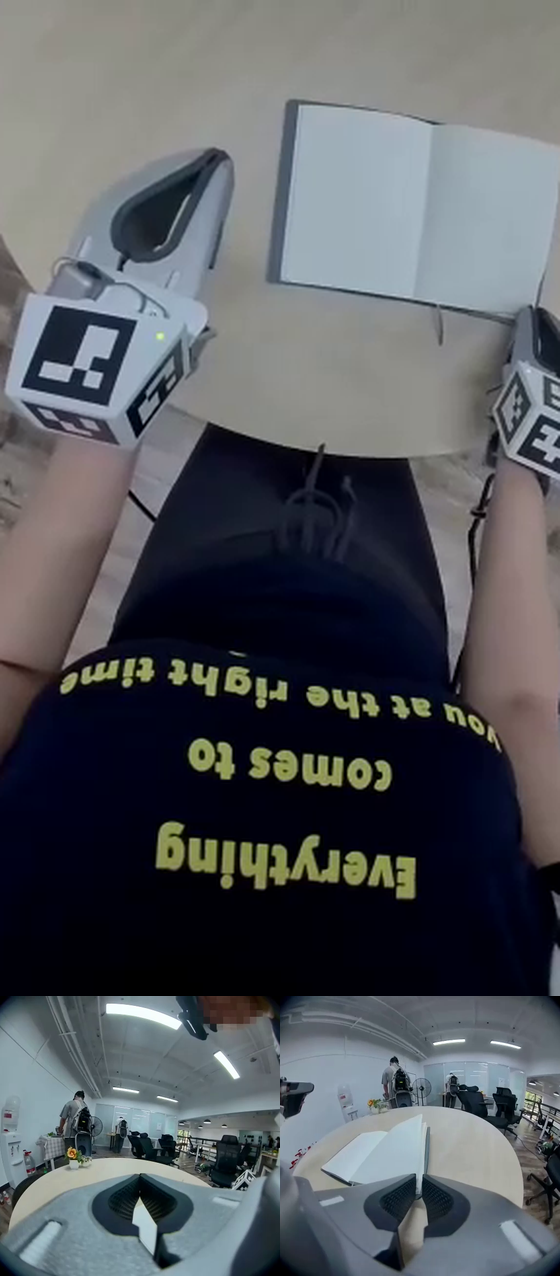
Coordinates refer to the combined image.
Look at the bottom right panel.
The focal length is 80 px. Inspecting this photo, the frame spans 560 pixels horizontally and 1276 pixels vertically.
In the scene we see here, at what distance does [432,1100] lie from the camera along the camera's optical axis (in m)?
4.339

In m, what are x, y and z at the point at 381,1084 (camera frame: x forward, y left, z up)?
(2.137, 1.161, 1.551)

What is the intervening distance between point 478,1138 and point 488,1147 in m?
0.048

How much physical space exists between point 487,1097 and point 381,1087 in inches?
146.97

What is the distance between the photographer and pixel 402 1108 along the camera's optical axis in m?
0.735

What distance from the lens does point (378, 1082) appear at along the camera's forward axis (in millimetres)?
2019

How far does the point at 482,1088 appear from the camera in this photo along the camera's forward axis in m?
3.026

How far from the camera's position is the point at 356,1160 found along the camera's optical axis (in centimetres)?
18.1

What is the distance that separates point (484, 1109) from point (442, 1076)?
3.410m

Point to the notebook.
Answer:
(383, 1151)

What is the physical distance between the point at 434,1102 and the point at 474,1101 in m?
3.288

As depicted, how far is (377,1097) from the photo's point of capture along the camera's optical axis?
2.123 m

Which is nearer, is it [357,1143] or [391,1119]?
[357,1143]

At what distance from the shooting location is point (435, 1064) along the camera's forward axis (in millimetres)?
3340

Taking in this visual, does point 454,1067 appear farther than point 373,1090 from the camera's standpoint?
Yes

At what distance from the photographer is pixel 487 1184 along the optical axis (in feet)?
0.357

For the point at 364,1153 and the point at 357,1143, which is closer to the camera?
the point at 364,1153

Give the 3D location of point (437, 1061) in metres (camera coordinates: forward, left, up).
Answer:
(3.221, -0.854, 3.744)
